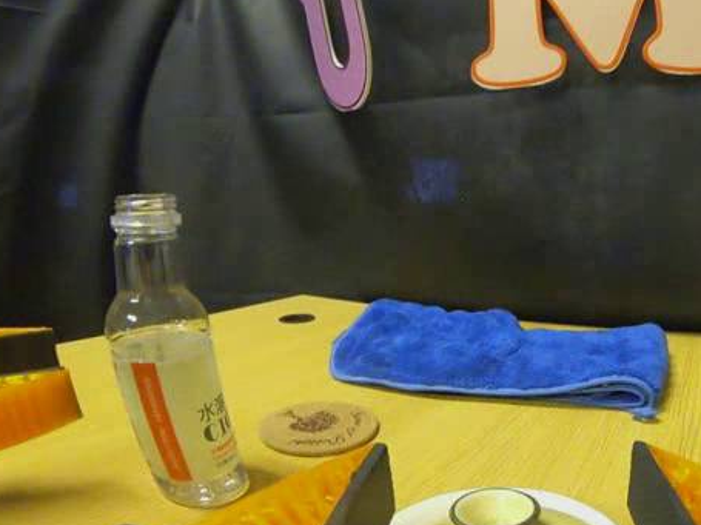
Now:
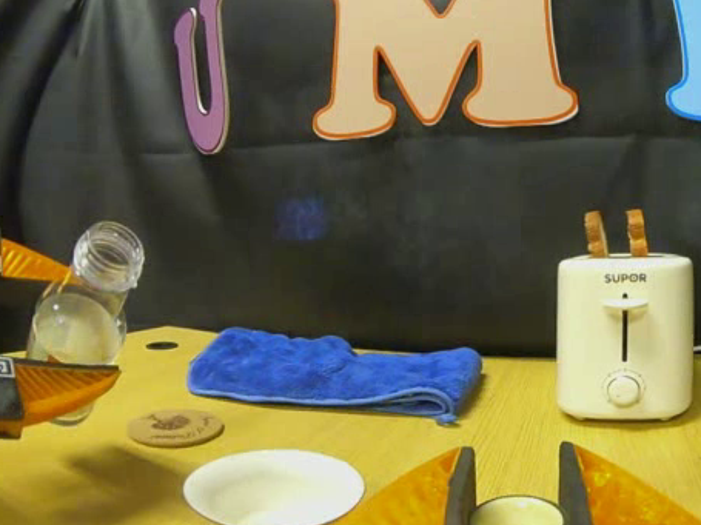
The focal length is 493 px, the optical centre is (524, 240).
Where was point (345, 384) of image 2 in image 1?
[523, 370]
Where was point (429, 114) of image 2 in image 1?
[605, 60]
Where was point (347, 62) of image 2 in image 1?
[505, 5]
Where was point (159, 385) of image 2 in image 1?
[295, 370]
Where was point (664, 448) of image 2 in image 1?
out of view
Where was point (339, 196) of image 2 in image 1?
[502, 152]
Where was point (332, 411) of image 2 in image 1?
[508, 404]
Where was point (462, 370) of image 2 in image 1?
[655, 352]
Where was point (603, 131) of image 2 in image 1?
out of view
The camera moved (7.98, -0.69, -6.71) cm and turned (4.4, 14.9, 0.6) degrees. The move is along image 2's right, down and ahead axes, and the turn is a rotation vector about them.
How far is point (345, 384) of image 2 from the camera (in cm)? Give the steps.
Same point in image 1: (523, 370)
Lens distortion: too large to triangulate
Depth by eye ≈ 48.6 cm
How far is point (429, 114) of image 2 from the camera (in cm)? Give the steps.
Same point in image 1: (605, 60)
Lens distortion: too large to triangulate
Depth by eye ≈ 67.5 cm
